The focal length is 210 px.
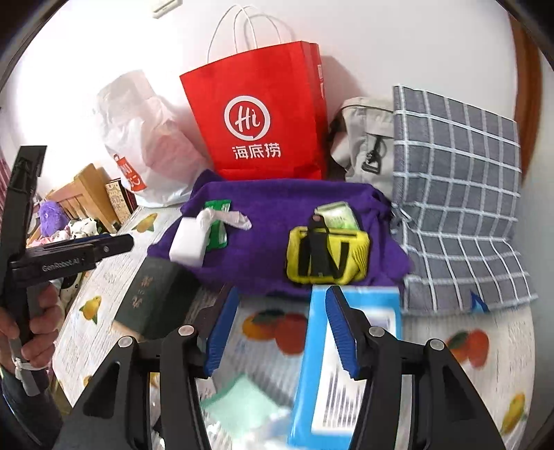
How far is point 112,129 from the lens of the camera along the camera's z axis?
0.279 m

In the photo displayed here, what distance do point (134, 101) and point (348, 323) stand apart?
0.443m

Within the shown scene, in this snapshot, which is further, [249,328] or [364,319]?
[249,328]

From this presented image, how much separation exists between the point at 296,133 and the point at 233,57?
0.549 ft

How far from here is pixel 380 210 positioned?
27.9 cm

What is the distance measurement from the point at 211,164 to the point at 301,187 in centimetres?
21.8

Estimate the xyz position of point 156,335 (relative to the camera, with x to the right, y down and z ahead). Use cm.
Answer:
(-15.0, 12.0, 20.2)

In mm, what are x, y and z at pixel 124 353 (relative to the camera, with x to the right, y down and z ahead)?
(-59, 44, 55)

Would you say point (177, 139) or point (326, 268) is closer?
point (326, 268)

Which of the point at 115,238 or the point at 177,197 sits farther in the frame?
the point at 177,197

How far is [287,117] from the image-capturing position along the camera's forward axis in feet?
0.987

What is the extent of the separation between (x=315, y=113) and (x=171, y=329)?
375 mm

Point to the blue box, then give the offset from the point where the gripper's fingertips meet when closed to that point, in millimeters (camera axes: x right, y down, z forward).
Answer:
(316, 358), offset (28, 66, 27)

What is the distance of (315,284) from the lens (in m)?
0.257

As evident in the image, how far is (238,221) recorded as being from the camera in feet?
1.158

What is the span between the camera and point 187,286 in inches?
10.37

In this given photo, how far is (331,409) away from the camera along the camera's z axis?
12.3cm

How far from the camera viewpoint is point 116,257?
379 millimetres
